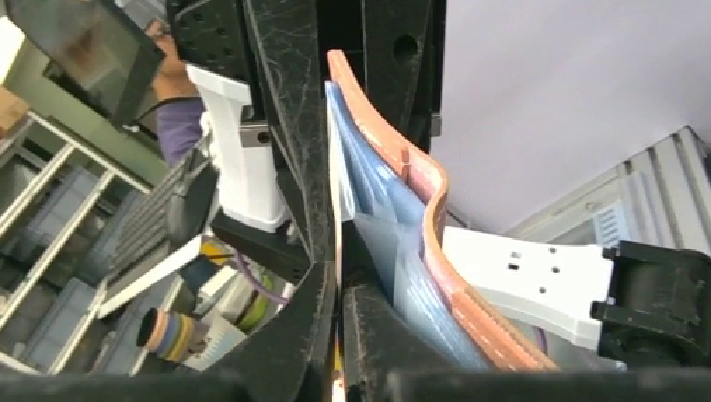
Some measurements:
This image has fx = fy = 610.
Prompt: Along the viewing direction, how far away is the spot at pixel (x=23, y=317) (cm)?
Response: 343.7

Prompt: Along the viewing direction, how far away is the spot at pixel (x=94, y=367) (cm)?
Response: 347.3

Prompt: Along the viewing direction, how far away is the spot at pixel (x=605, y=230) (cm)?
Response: 68.0

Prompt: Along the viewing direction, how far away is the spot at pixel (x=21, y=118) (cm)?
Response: 378.6

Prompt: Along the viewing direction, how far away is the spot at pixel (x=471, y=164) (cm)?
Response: 76.9

